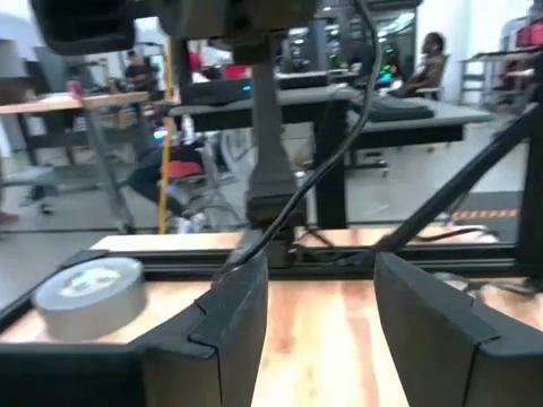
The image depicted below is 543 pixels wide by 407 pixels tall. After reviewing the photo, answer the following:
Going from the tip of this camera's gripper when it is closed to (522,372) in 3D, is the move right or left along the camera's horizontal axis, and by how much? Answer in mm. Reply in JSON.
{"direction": "right", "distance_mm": 18}

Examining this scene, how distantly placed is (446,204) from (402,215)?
222.4 cm

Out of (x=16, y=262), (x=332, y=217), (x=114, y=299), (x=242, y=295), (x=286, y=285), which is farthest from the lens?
(x=16, y=262)

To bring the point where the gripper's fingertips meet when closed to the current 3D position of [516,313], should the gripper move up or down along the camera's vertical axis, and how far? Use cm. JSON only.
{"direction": "down", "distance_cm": 11.5}

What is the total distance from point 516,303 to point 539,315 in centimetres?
2.8

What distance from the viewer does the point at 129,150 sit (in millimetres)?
3185

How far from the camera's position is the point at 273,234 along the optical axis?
54.2cm

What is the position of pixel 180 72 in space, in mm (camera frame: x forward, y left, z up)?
(915, 223, 321)

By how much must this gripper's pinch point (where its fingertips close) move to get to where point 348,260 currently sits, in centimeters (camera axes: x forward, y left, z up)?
(44.4, -10.2, -6.7)

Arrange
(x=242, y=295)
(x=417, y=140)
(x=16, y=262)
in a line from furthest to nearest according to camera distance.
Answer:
(x=16, y=262) > (x=417, y=140) > (x=242, y=295)

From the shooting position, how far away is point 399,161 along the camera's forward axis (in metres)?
4.000

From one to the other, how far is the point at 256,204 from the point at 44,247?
8.721 ft

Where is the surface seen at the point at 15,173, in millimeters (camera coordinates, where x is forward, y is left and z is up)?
(3159, 2135, 250)

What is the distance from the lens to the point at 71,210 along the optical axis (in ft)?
10.870

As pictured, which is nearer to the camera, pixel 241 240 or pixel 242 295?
pixel 242 295

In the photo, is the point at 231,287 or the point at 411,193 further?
the point at 411,193

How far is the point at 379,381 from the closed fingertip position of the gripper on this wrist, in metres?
0.314

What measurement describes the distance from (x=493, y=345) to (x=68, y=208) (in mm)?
3820

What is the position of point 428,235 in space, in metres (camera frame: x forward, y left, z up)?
(0.636, -0.279, -0.057)

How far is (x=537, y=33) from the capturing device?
40.9cm

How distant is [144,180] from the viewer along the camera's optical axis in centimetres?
248.0

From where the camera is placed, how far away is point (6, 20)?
4497 millimetres

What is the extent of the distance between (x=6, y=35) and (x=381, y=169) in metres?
4.645

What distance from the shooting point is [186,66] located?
909 millimetres

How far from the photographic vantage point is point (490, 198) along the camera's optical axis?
2.714 metres

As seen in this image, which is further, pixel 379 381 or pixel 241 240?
pixel 241 240

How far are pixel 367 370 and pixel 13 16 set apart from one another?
18.901 feet
